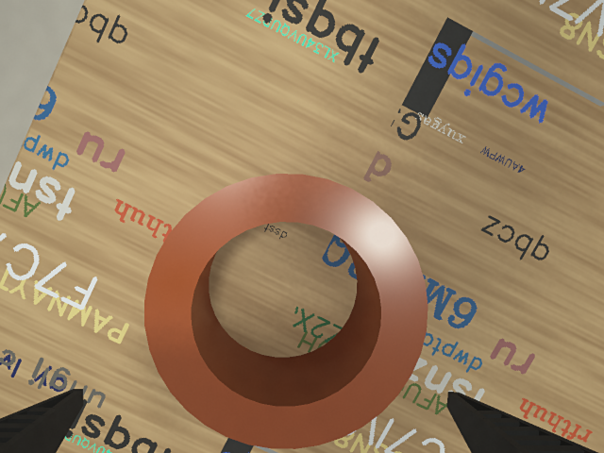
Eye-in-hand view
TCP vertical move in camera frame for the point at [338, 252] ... up
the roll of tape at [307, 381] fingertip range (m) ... 0.076
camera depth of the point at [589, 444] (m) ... 0.228
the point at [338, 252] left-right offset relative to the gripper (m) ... right by 0.036
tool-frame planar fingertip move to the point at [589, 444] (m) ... right by 0.173; down by 0.084
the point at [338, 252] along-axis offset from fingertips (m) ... 0.098
